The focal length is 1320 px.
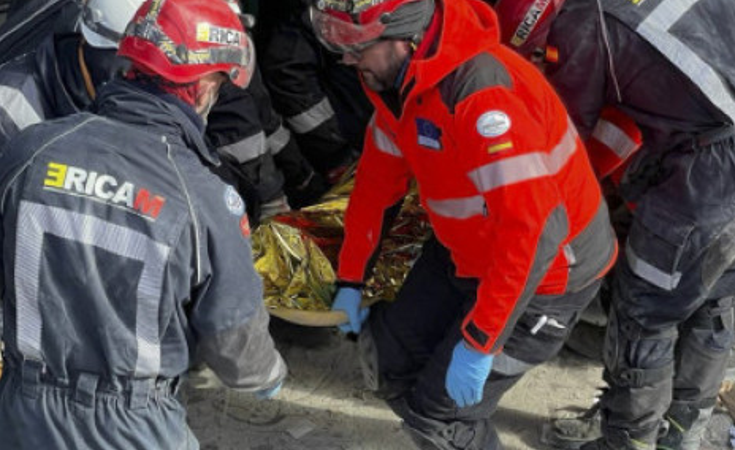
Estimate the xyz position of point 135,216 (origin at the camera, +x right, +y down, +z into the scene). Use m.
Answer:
(-0.58, -0.02, 3.29)

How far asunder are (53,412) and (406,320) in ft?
5.14

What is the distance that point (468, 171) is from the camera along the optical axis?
404cm

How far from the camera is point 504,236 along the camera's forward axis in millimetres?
4015

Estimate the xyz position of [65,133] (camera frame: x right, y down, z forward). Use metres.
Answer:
(-0.77, -0.23, 3.35)

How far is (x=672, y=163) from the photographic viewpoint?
4.54 meters

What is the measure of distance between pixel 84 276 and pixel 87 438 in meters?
0.44

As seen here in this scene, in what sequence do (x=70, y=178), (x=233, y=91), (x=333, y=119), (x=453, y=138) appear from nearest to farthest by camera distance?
(x=70, y=178) → (x=453, y=138) → (x=233, y=91) → (x=333, y=119)

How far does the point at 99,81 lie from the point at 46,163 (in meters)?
0.80

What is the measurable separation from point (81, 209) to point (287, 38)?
2.44 meters

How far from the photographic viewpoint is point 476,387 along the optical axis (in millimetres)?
4339

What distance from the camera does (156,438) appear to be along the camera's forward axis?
11.6 ft

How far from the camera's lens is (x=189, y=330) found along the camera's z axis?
3.55m

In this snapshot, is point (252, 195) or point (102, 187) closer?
point (102, 187)

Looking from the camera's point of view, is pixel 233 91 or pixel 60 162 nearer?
pixel 60 162

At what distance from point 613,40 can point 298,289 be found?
1727 mm

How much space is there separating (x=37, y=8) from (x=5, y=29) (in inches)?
5.0

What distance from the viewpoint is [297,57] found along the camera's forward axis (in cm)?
556

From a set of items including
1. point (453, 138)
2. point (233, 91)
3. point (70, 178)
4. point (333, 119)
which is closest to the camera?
point (70, 178)

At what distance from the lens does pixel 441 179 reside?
4.21m

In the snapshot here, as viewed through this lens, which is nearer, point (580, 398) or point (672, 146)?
point (672, 146)

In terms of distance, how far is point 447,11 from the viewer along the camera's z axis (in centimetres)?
412

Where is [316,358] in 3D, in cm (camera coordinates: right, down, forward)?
(-23, 59, 583)
